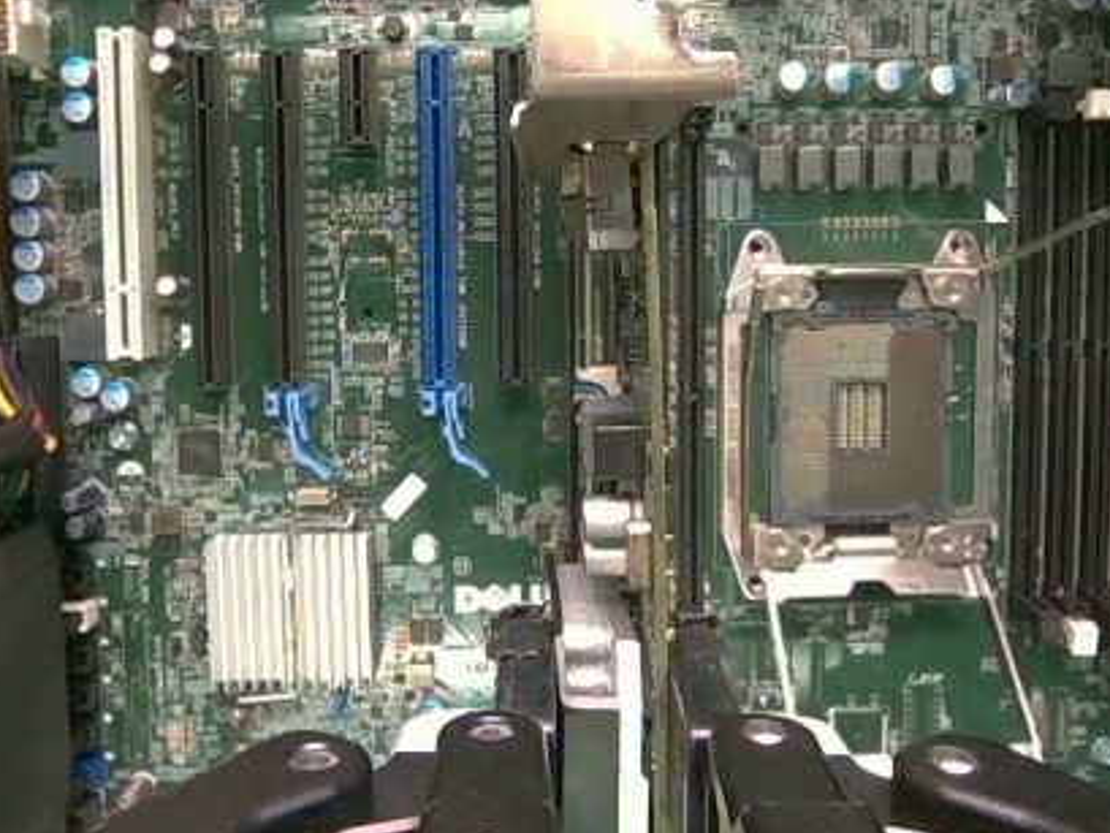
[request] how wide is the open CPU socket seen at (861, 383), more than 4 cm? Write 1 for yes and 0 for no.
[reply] 1
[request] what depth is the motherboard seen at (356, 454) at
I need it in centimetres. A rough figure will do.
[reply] Roughly 29 cm.
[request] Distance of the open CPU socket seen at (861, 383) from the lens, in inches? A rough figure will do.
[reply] About 12 in.
